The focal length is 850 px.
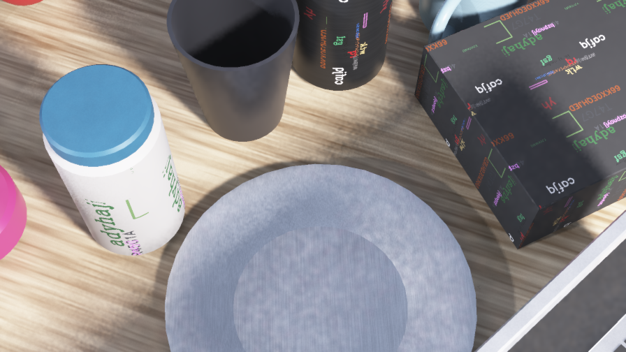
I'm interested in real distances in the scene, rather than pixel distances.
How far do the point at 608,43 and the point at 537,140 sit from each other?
10.3 cm

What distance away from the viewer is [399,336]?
57.7 centimetres

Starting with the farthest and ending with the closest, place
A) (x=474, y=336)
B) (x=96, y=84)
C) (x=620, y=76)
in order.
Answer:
(x=620, y=76) → (x=474, y=336) → (x=96, y=84)

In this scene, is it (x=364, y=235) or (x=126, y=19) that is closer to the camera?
(x=364, y=235)

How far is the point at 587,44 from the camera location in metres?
0.621

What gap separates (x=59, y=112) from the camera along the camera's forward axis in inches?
19.62

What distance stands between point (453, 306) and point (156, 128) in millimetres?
232

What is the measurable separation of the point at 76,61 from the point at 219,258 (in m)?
0.218

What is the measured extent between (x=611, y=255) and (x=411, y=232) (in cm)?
21.5

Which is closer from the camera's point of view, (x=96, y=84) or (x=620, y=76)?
(x=96, y=84)

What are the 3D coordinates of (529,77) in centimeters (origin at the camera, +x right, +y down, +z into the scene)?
(15.5, -7.0, 60.6)

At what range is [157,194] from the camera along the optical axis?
1.806ft

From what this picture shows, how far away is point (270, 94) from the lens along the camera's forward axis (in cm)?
59.9

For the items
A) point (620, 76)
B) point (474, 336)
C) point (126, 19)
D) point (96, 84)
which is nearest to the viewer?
point (96, 84)

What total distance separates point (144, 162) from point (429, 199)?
225mm

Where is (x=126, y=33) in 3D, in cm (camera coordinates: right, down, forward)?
(-15.5, -11.8, 70.5)

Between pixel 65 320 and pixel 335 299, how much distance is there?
0.611 ft

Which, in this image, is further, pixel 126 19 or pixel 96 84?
pixel 126 19

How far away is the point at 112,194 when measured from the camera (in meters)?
0.522

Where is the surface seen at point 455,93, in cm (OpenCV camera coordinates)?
(10.1, -5.9, 60.3)

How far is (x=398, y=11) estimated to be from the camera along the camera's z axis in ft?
2.354

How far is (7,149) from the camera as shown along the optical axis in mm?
651

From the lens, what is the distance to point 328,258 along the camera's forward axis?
605 mm
